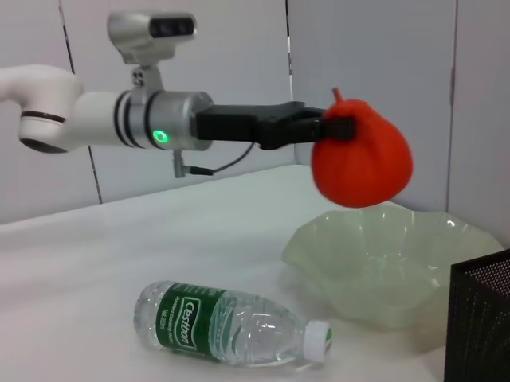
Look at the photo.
Not the length, the width: how wide is the bottle? Use a full sentence. -> The span of the bottle from edge to edge is 6 centimeters.
Length of the bottle? Tell me briefly. -> Along its longest axis, the bottle measures 18 centimeters.
Depth comparison between the plate and the bottle: which is farther? Use a full sentence. -> Of the plate and the bottle, the one farther from the camera is the plate.
How far do you reckon the bottle at column 230, row 334 is from the plate at column 382, row 270? Use a full sentence. -> In the real scene, the bottle and the plate are separated by 23 centimeters, point to point.
